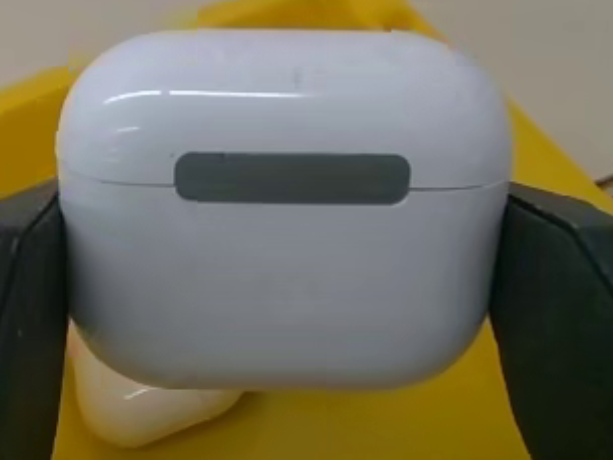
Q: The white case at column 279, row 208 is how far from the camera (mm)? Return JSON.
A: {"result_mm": 85}
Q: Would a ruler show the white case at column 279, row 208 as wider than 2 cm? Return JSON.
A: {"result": true}
